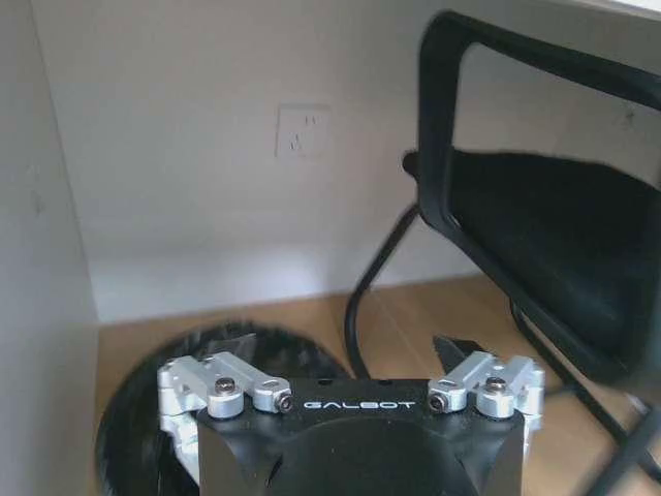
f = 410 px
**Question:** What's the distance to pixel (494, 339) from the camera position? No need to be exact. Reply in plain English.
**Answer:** The distance from the camera to pixel (494, 339) is 95 centimeters.

